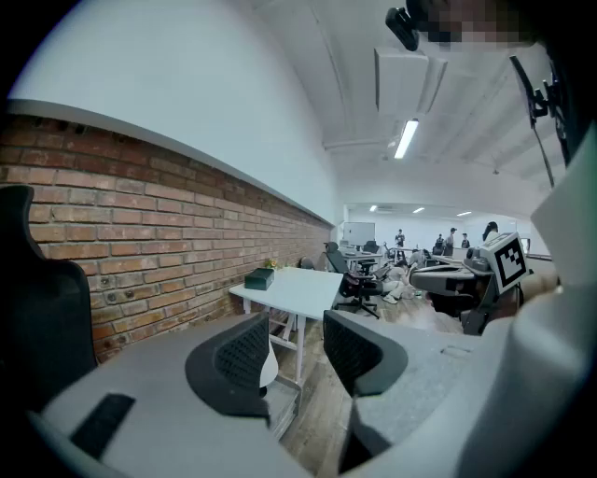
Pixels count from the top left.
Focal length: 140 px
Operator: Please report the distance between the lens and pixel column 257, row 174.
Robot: roughly 81.3 cm
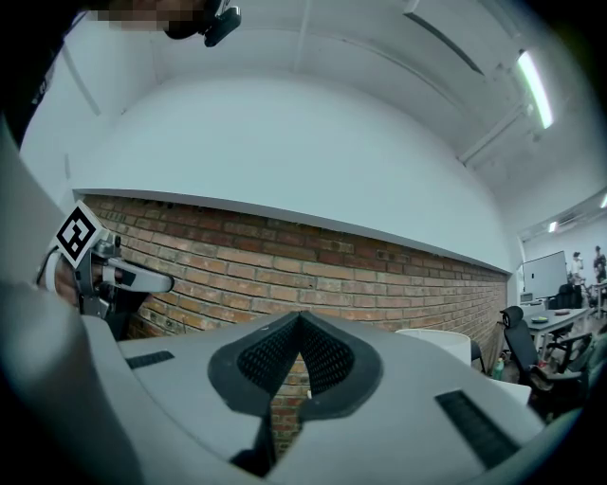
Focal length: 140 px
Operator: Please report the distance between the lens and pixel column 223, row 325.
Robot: roughly 47.4 cm
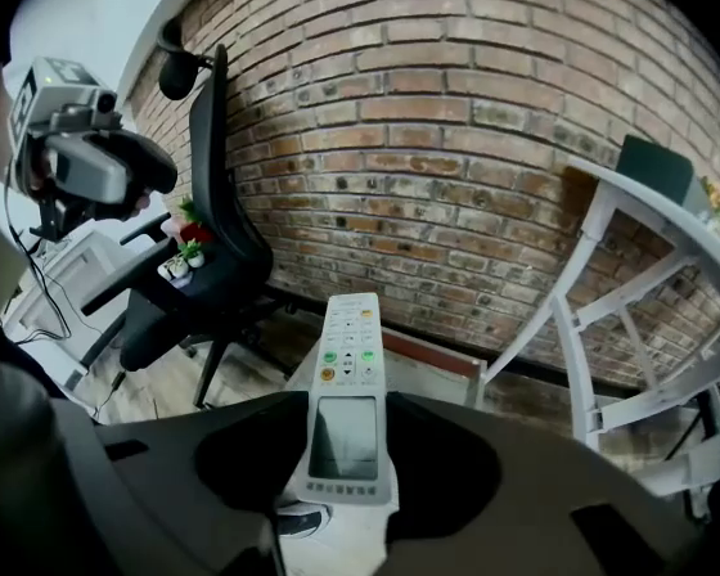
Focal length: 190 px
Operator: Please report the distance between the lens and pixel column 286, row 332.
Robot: roughly 89.7 cm
